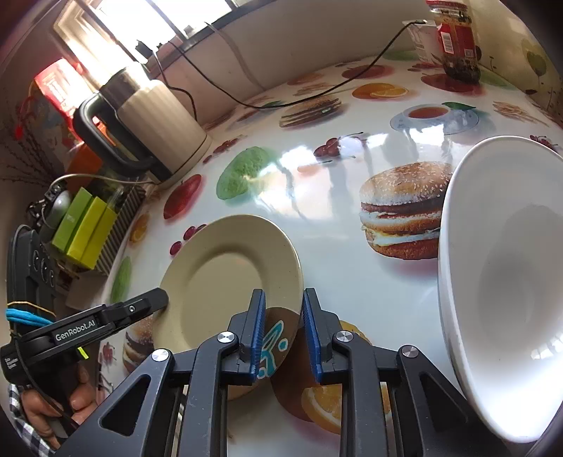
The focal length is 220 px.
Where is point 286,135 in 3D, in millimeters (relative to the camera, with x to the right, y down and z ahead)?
(6, -128, 247)

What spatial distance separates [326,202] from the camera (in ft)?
0.541

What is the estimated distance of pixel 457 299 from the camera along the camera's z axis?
3.8 cm

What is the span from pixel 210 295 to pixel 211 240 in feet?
0.157

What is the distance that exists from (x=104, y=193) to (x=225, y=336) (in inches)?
22.30

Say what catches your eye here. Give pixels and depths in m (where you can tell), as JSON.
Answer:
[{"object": "white bowl", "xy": [500, 281]}, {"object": "brown patterned dish", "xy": [274, 338], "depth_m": 0.110}]

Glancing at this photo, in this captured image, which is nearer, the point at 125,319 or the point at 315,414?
the point at 315,414

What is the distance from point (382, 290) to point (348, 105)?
0.233 metres

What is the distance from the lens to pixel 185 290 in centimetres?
17.7

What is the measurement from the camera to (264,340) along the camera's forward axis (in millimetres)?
113

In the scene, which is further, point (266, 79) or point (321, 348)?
point (266, 79)

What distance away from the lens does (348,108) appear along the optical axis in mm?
224

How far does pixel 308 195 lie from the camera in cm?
17.8

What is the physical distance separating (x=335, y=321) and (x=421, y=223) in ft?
0.284

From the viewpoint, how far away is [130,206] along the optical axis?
0.396 meters

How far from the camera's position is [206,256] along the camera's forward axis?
18.1 centimetres

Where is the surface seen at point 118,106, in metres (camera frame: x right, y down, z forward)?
(-0.255, -0.208, 0.219)

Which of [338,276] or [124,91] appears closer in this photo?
[338,276]
